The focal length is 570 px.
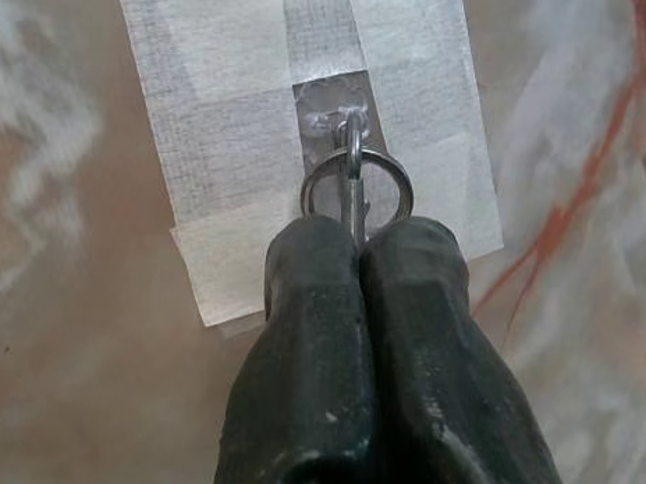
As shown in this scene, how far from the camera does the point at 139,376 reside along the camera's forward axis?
139 millimetres

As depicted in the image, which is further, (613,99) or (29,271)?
(613,99)

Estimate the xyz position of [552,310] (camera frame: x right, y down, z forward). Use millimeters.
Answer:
(83, 25, 208)

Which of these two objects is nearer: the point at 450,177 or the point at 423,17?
the point at 423,17

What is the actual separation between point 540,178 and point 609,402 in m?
0.125

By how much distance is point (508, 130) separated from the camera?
16.9 cm

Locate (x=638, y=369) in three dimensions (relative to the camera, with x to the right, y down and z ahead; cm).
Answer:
(13.9, 5.6, 25.3)

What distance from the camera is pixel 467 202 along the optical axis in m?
0.170

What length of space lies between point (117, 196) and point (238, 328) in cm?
4.6

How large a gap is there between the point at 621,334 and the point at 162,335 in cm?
19.0

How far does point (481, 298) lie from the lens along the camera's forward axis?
187 millimetres

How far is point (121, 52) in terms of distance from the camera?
0.114 metres

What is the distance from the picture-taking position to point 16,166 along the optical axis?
0.112 metres

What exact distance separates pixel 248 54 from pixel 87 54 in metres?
0.034

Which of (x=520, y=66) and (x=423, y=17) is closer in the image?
(x=423, y=17)

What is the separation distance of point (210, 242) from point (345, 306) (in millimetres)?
68

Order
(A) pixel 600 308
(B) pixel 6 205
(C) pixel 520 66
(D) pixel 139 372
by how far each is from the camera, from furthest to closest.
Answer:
1. (A) pixel 600 308
2. (C) pixel 520 66
3. (D) pixel 139 372
4. (B) pixel 6 205

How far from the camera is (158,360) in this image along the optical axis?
0.140 meters

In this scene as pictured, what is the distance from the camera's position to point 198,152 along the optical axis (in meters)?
0.127

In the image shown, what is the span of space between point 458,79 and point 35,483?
0.481 ft

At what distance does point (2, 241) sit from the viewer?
0.115 metres

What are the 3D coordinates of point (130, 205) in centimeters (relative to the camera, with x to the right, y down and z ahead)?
(-4.2, -0.8, 12.4)

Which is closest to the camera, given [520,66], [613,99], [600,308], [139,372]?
[139,372]
